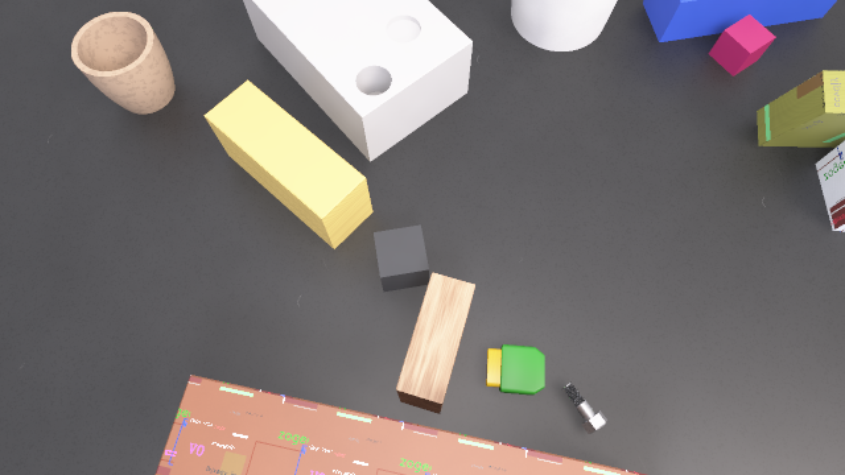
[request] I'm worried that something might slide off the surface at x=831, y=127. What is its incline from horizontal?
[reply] 75°
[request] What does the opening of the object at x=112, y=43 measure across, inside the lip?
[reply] 0.046 metres
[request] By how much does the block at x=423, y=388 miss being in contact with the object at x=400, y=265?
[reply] 0.011 metres
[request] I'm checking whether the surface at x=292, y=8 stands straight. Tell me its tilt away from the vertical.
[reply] 90°
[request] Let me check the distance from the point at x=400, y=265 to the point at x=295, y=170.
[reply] 0.087 metres
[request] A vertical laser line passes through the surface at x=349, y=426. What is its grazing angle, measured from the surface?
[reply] 90°
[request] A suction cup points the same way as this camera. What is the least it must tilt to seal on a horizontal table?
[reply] 22°
